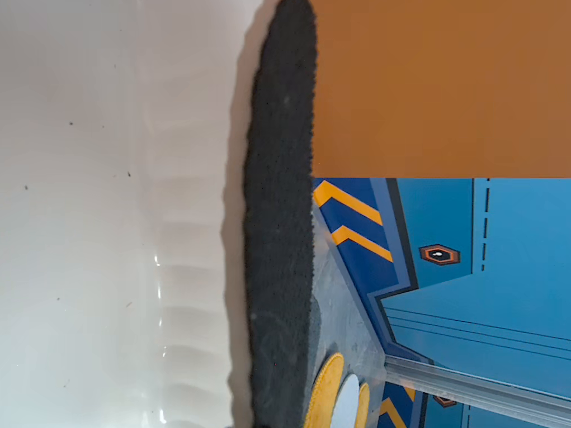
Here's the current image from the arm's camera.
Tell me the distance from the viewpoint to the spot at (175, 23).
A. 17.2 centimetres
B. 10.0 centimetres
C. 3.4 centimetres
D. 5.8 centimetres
A
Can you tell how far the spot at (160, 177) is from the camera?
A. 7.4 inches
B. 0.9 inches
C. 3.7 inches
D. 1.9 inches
A
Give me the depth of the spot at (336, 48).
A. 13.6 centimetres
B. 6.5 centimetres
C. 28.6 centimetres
C
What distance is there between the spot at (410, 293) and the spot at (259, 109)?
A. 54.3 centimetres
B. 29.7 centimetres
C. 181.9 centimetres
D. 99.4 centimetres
A
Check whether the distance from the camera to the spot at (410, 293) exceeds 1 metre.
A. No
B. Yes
A
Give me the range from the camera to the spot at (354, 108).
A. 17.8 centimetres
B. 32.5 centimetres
B
